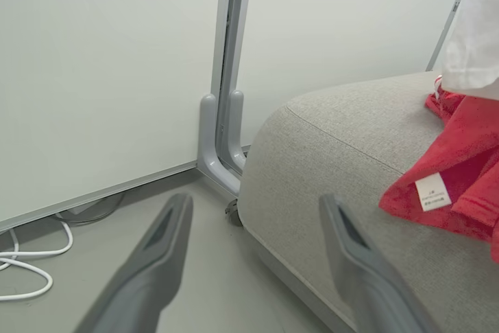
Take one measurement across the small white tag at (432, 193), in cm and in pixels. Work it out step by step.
True size ≈ 3.2 cm
Opposite edges: (426, 177), (438, 208)
Size in the image = √((438 - 426)² + (208 - 177)²) = 33 px
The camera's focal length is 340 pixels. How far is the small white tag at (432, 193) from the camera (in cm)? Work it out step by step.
Distance from the camera = focal length × true size / size in the image = 340 × 3.2 / 33 = 33.0 cm
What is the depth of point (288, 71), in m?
0.86
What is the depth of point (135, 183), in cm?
70.8
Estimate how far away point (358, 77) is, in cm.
110.1
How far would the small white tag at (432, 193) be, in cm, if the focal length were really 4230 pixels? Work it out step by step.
Distance from the camera = focal length × true size / size in the image = 4230 × 3.2 / 33 = 410.2 cm
